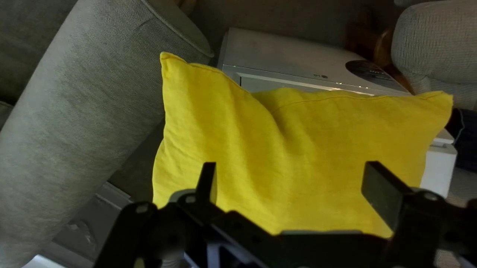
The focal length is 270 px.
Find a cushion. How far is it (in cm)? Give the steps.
Position in the image: (298, 126)
Edges: (163, 135), (423, 172)
Span in pixels = sqrt((423 - 163)**2 + (172 - 135)**2) = 263 px
True span ~ 34.4 cm
Distance from the camera = focal length * true span / span in pixels = 270 * 34.4 / 263 = 35.3 cm
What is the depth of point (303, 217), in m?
0.329
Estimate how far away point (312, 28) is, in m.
1.183
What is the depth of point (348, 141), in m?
0.332
